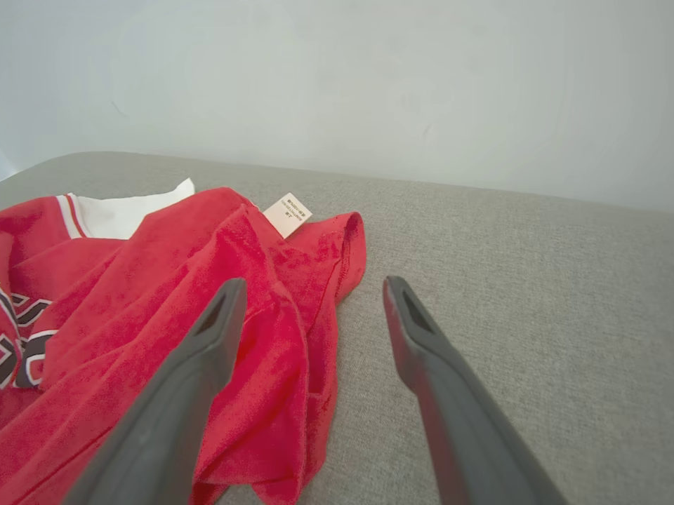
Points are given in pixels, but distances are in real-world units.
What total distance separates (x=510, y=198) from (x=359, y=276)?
17.3 cm

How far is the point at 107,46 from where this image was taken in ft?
1.864

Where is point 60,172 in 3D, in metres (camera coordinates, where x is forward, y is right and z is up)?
(0.513, -0.420, 0.122)

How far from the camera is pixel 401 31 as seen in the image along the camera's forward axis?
0.413 metres

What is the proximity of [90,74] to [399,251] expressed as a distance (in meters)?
0.683

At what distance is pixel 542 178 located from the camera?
442mm

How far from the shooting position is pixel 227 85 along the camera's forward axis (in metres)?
0.533

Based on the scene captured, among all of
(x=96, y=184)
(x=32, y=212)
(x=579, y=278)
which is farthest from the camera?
(x=96, y=184)

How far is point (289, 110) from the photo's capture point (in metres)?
0.518

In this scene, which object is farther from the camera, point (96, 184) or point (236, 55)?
point (236, 55)

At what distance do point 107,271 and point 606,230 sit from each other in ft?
1.137

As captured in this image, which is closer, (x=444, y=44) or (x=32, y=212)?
(x=32, y=212)

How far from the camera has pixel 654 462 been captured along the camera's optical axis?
0.130m

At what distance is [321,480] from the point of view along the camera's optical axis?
140 mm

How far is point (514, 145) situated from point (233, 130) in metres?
0.417

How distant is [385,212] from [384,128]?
22.3 centimetres

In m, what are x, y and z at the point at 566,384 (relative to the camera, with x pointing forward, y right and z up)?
(0.161, 0.111, -0.063)

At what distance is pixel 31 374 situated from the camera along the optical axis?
0.170 meters

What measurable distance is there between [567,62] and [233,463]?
0.468 meters

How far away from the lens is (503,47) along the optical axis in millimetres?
385

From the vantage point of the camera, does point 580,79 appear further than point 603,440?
Yes

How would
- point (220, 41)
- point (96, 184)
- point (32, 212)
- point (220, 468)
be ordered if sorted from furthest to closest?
1. point (220, 41)
2. point (96, 184)
3. point (32, 212)
4. point (220, 468)

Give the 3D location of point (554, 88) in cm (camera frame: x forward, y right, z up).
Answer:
(38.7, 23.9, 18.0)
